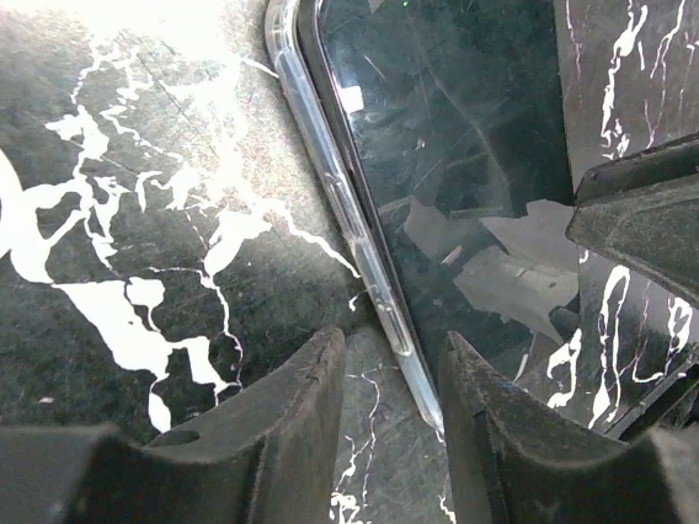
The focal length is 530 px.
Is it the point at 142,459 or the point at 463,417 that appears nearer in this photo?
the point at 142,459

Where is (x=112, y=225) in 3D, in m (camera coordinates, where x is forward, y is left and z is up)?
(0.118, 0.050, 0.008)

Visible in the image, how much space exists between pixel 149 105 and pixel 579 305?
0.187 meters

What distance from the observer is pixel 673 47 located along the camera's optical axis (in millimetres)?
209

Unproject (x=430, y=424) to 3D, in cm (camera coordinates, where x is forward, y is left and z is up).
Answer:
(19.4, -3.0, -6.0)

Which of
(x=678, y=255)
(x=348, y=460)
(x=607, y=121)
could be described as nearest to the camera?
(x=678, y=255)

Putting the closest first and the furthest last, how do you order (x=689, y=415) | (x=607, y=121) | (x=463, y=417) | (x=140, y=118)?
1. (x=463, y=417)
2. (x=140, y=118)
3. (x=607, y=121)
4. (x=689, y=415)

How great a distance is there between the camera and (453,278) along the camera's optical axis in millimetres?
170

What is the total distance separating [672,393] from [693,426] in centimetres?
3.9

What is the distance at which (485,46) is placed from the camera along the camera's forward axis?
153 millimetres

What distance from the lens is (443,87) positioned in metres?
0.147

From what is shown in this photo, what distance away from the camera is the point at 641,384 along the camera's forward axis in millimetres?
285

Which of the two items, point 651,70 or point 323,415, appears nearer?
point 323,415

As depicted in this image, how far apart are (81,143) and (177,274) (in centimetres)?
3.5

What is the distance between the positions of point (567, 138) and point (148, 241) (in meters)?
0.146

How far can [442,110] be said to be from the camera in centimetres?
14.9

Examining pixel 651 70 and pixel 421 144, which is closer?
pixel 421 144

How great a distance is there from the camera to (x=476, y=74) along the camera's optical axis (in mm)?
154

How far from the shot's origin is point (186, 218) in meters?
0.126

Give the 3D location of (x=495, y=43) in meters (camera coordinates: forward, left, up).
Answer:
(0.156, -0.043, 0.065)

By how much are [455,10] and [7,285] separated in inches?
4.94

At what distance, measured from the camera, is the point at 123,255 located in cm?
12.1

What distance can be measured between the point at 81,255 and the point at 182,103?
0.038m
